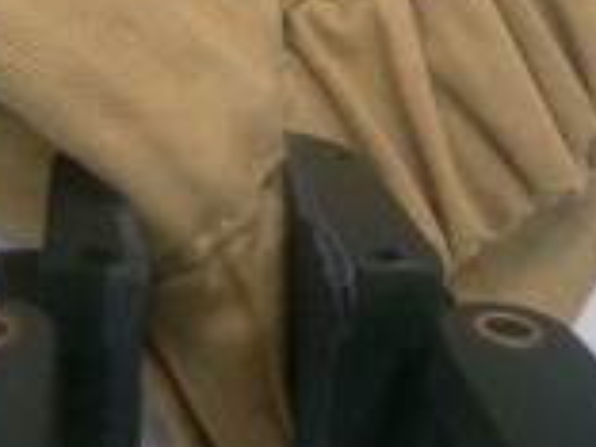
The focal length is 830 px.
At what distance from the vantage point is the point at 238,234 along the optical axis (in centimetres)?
8.2

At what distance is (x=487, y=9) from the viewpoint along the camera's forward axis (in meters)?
0.096

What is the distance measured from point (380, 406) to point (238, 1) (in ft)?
0.142

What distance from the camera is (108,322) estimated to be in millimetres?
67

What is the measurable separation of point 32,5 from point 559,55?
0.186ft

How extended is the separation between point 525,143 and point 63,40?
0.166 feet

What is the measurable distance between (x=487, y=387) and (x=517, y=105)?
4.2 cm

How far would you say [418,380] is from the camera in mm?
71

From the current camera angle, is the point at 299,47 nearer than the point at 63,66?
No

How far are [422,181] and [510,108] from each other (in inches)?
0.46

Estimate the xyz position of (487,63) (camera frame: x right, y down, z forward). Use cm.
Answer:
(2.0, -1.7, 9.5)

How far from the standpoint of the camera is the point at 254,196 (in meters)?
0.083

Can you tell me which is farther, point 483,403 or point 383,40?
point 383,40

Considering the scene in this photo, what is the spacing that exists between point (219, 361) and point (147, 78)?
0.029 metres

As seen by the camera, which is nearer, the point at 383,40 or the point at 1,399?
the point at 1,399

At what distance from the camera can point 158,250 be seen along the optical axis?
0.079 m

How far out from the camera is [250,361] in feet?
0.284

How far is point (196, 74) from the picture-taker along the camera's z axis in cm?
8.1

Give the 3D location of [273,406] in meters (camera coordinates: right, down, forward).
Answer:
(-0.003, 0.020, 0.089)

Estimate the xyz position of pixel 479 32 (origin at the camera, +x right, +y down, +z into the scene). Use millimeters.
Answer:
(19, -20, 96)

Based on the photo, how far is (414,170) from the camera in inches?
3.80
